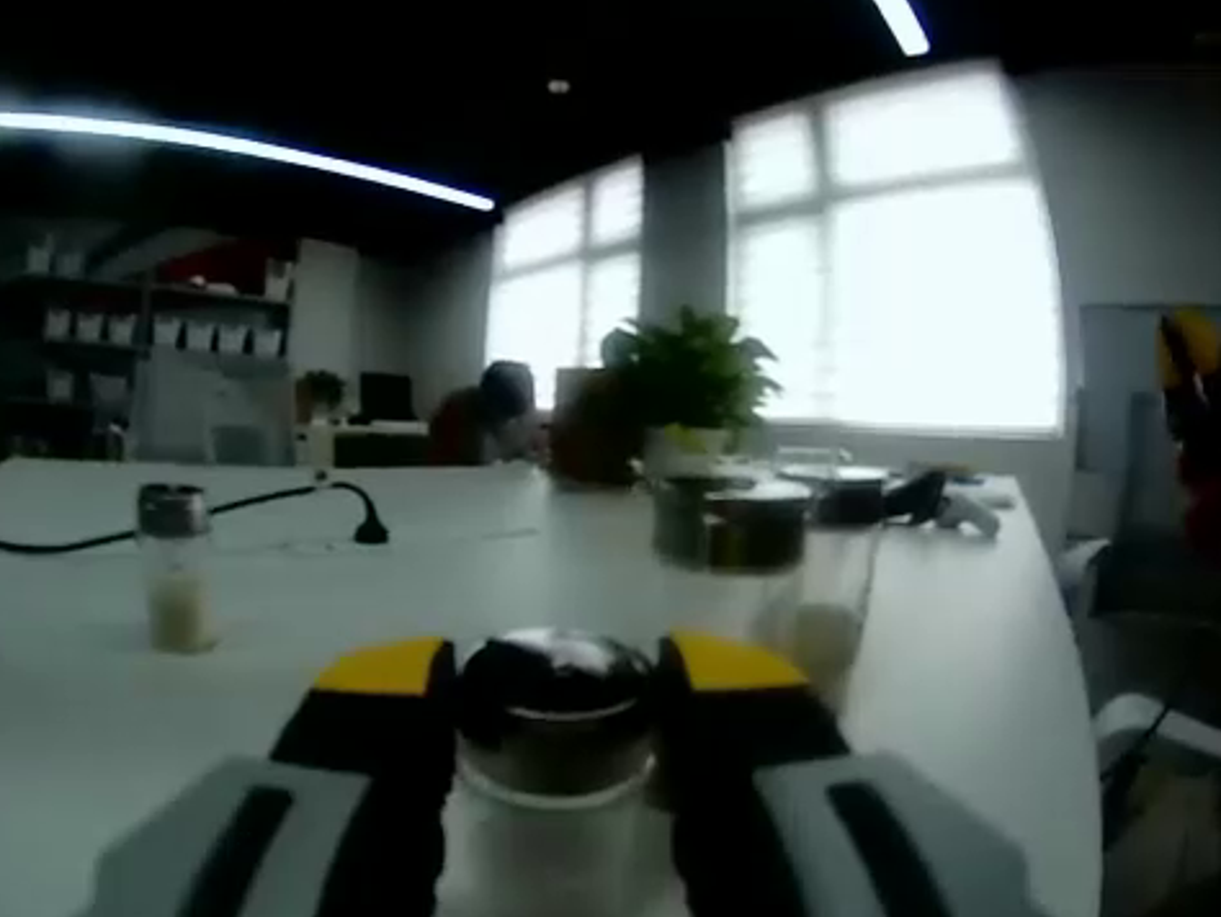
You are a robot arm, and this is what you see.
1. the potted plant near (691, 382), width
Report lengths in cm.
Roughly 31.9 cm
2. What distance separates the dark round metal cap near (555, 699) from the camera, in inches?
Roughly 3.7 in
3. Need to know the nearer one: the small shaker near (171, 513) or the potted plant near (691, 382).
The small shaker
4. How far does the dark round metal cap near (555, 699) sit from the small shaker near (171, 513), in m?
Roughly 0.242 m
